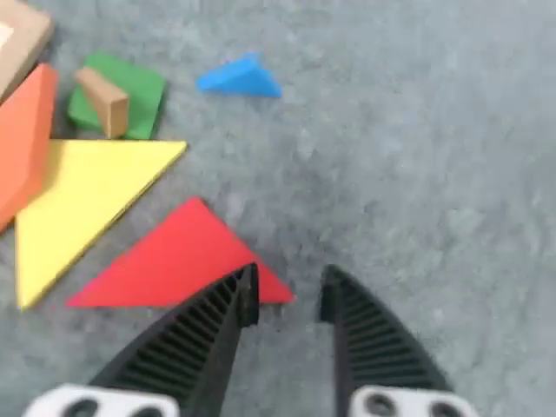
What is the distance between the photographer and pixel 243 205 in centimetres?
19.9

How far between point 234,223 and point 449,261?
137 millimetres

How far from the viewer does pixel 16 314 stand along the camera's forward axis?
15.3 centimetres

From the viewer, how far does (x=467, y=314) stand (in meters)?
0.236

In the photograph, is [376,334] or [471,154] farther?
[471,154]

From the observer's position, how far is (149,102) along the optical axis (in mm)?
188

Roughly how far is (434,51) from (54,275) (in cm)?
27.5

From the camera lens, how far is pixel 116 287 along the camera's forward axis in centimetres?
16.2

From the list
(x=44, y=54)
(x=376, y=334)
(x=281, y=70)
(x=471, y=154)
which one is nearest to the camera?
(x=376, y=334)

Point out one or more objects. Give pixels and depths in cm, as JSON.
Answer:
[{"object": "small tan block", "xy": [102, 99], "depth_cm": 16.1}, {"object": "red triangle", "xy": [183, 261], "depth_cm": 17.4}]

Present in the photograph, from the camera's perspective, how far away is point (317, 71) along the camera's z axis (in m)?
0.239

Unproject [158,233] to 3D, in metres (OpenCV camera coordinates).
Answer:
(-0.051, 0.013, 0.174)

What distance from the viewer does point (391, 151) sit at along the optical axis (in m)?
0.245

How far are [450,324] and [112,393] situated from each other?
8.21 inches

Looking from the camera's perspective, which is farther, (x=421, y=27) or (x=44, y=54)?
(x=421, y=27)

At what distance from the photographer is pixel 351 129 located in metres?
0.238

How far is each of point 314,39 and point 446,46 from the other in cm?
11.2

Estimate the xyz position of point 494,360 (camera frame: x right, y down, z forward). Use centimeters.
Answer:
(13.2, 9.3, 23.5)
